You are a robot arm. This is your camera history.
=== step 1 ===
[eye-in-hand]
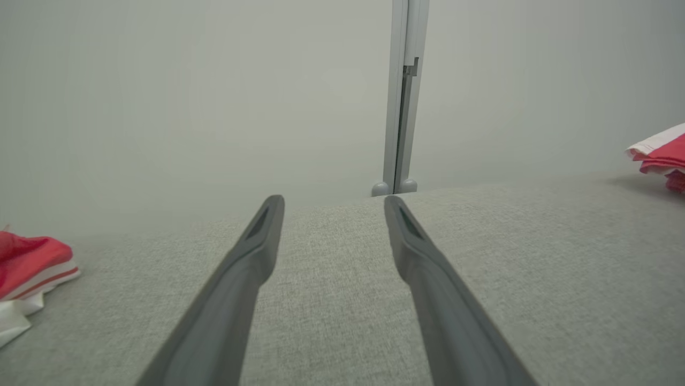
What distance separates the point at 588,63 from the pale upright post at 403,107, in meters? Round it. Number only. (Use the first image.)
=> 0.45
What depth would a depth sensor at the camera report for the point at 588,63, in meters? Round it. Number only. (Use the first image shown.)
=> 0.57
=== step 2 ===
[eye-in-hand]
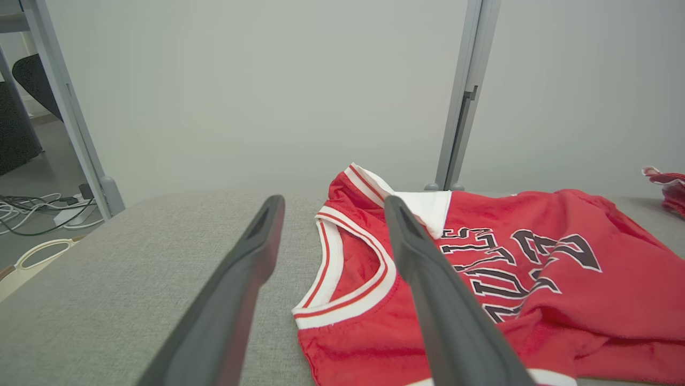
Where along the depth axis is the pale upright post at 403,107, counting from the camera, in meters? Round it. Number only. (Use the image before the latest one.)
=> 0.55
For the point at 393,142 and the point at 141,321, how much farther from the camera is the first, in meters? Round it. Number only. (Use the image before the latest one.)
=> 0.42
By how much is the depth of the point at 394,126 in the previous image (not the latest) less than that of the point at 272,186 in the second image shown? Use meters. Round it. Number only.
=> 0.20
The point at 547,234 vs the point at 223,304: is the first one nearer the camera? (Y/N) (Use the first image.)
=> N
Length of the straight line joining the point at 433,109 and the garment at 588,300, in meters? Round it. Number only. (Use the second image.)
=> 0.52
